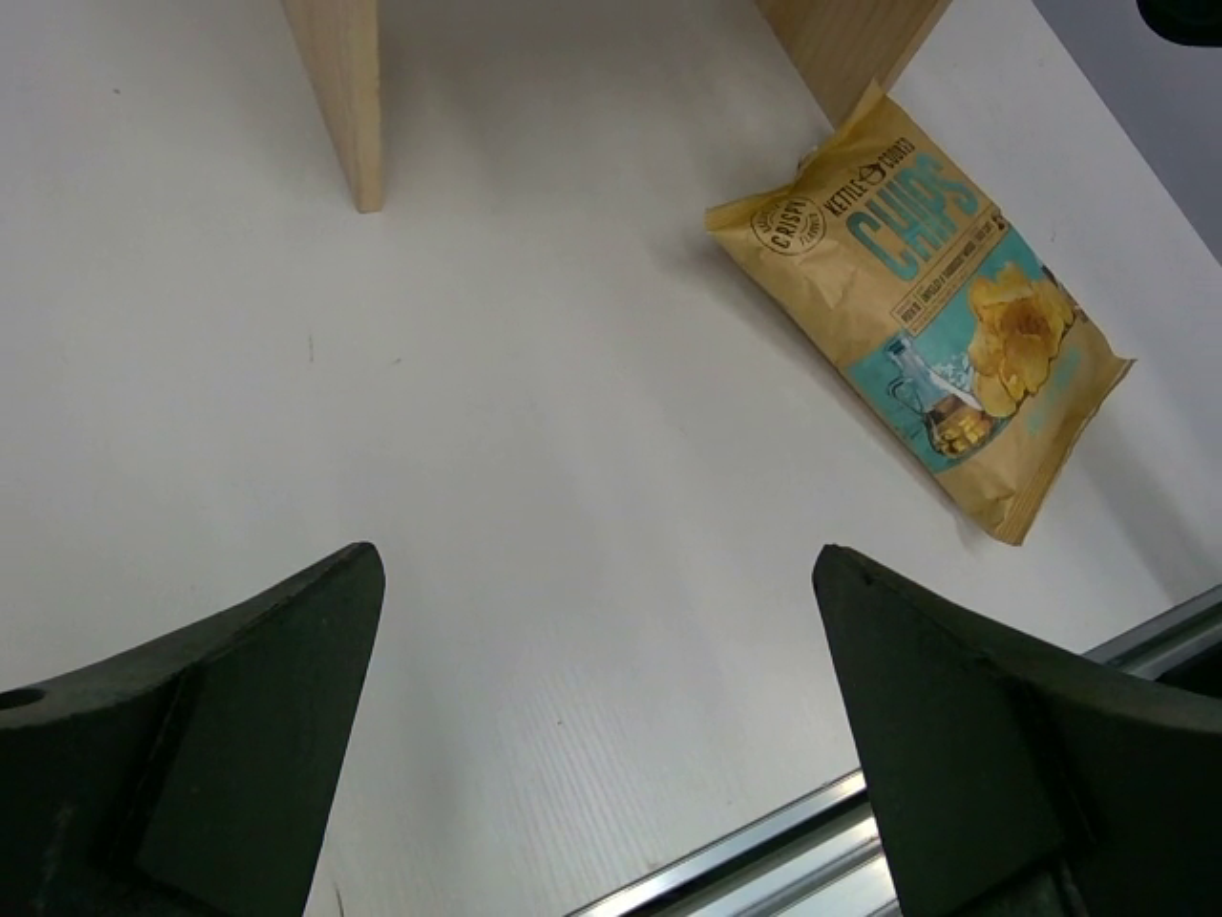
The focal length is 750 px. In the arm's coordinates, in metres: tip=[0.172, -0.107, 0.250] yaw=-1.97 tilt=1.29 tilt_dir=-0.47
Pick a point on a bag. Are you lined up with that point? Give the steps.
Bag: pixel (884, 253)
Going straight down, the gripper lands at: (484, 699)
Gap right in the picture ~ 0.213 m
Gap up in the picture ~ 0.259 m
Picture right, in the arm's axes = (cos(yaw), sin(yaw)) = (cos(-1.97), sin(-1.97)) = (-0.389, -0.921)
Picture up, in the arm's axes = (-sin(yaw), cos(yaw)) = (0.921, -0.389)
Move = gap right * picture right + gap up * picture up = 0.213 * (-0.389, -0.921) + 0.259 * (0.921, -0.389) = (0.156, -0.297) m
Target = tip + move = (0.172, -0.107) + (0.156, -0.297) = (0.328, -0.404) m
Length of the move = sqrt(0.156**2 + (-0.297)**2) = 0.335 m
Lined up (within 0.02 m)? 0.335 >= 0.02, so no
